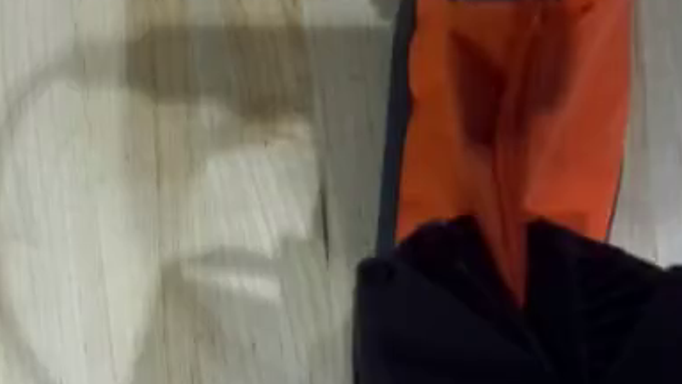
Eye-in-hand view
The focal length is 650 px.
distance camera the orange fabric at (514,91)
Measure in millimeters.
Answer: I'd say 175mm.
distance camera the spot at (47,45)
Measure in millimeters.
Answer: I'd say 259mm.
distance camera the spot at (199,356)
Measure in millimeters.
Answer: I'd say 269mm.
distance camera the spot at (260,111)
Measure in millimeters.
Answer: I'd say 262mm.
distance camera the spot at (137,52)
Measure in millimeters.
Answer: I'd say 260mm.
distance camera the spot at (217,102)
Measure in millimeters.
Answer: I'd say 262mm.
